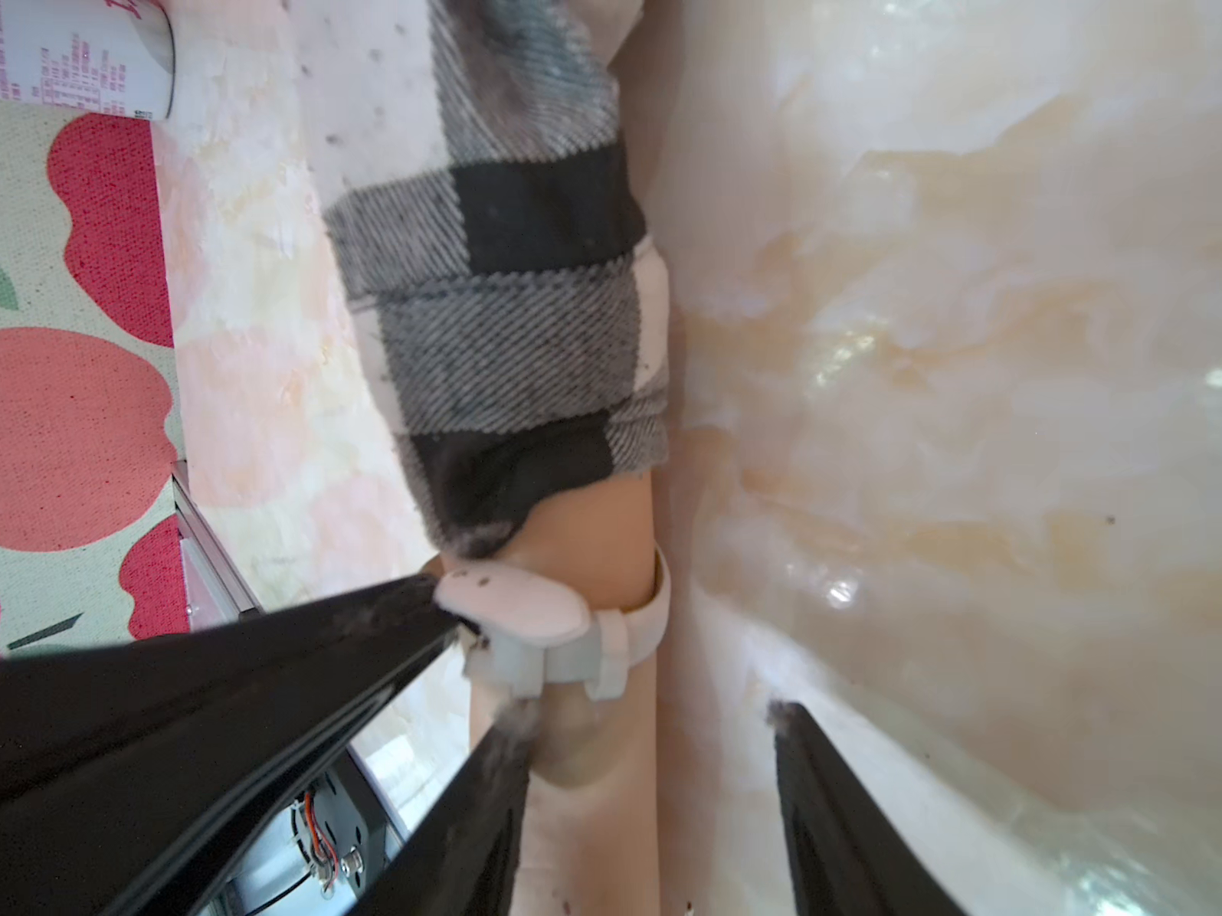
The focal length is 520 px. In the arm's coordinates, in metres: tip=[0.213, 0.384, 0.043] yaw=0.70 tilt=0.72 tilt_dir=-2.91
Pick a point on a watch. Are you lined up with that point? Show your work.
Watch: pixel (568, 645)
Where the gripper would land, going straight down: (727, 670)
Offset right in the image ≈ -0.005 m
Offset up in the image ≈ 0.022 m
Image right, in the arm's axes = (cos(yaw), sin(yaw)) = (cos(0.70), sin(0.70)) = (0.765, 0.644)
Image up, in the arm's axes = (-sin(yaw), cos(yaw)) = (-0.644, 0.765)
Move = offset right × image right + offset up × image up = -0.005 × (0.765, 0.644) + 0.022 × (-0.644, 0.765) = (-0.018, 0.014) m
Goal = tip + move = (0.213, 0.384) + (-0.018, 0.014) = (0.195, 0.398) m
Length of the move = √((-0.018)² + 0.014²) = 0.023 m
Lined up (within 0.02 m)? 0.023 ≥ 0.02, so no
